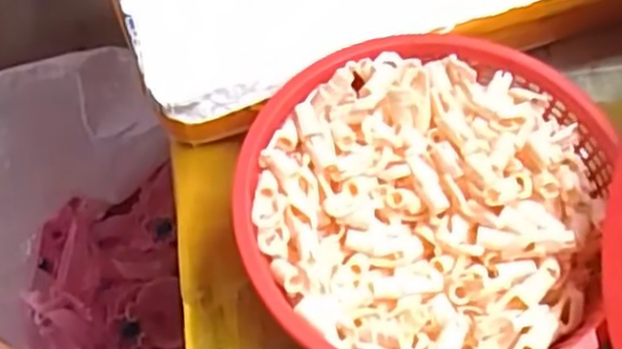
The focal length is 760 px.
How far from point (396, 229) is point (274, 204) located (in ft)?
0.153

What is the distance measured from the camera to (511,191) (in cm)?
27.6

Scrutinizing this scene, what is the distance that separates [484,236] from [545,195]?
2.7 cm

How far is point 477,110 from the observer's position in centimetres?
28.1

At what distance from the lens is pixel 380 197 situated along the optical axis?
0.897 feet

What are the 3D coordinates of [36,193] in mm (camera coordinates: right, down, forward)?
(-239, 16, 654)

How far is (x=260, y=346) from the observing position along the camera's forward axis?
0.946 ft

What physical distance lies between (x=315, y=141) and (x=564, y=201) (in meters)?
0.091

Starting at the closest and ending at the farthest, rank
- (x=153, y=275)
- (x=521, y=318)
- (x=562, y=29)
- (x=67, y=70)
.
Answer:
(x=521, y=318) → (x=562, y=29) → (x=67, y=70) → (x=153, y=275)

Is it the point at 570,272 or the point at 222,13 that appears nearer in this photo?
the point at 570,272

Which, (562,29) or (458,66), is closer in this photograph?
(458,66)

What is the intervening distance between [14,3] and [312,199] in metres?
1.152

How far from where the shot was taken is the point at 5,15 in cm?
126.7

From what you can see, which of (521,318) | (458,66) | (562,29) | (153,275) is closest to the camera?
(521,318)

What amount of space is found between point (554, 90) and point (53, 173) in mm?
474

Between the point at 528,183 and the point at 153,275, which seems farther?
the point at 153,275

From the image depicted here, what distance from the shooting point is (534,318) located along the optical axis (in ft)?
0.838

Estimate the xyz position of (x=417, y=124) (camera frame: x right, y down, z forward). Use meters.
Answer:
(0.040, -0.019, 0.286)

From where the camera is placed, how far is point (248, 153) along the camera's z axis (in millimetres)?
276

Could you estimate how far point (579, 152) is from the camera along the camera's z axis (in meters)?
0.288

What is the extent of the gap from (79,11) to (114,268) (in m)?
0.698

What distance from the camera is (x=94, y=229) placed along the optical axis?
0.808 m

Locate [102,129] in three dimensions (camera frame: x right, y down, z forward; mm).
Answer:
(-158, -34, 572)
